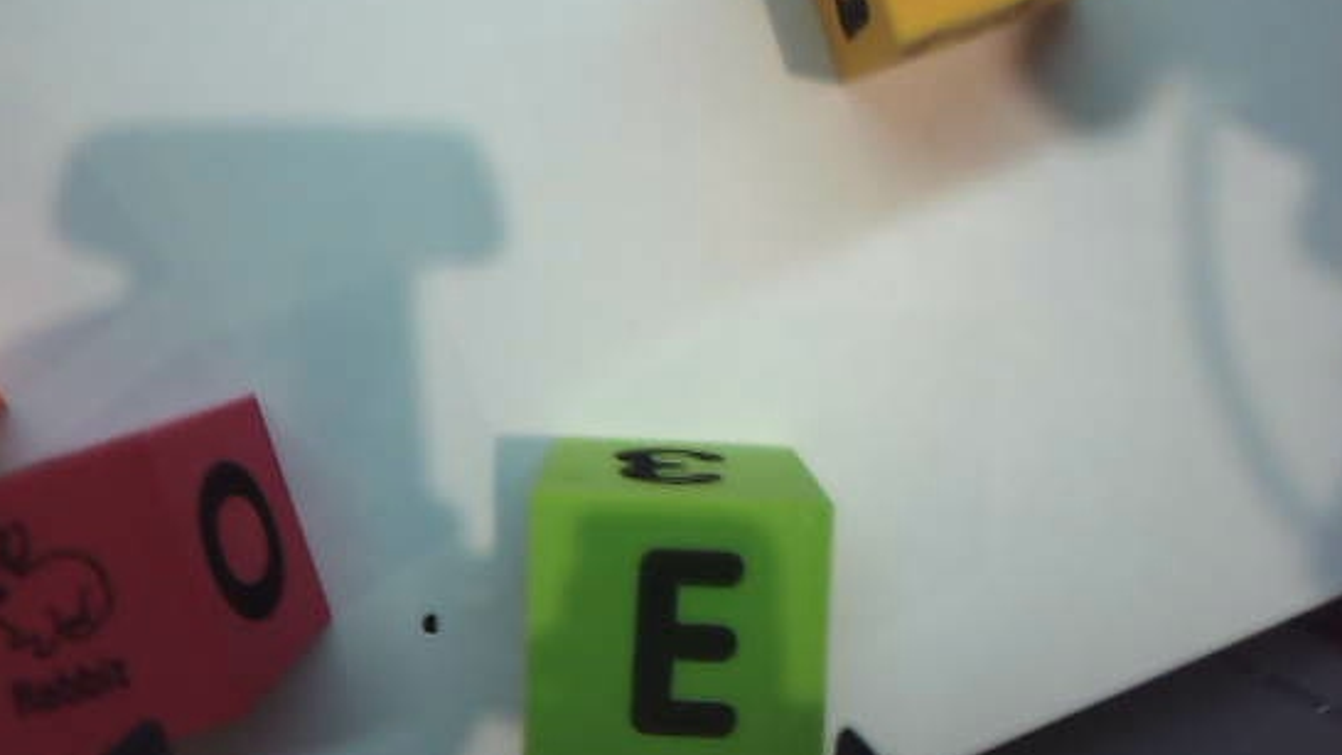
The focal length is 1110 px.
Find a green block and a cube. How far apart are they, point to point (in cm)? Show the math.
Green block: at (677, 554), depth: about 18.0 cm
Cube: at (121, 584), depth: about 18.3 cm
Difference in the image plane: about 9.1 cm
Depth difference = 18.3 - 18.0 = 0.3 cm
Distance = sqrt(difference in the image plane^2 + depth difference^2) = sqrt(9.1^2 + 0.3^2) = 9.1 cm
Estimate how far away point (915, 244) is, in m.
0.224
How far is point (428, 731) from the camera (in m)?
0.234
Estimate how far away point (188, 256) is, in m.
0.230
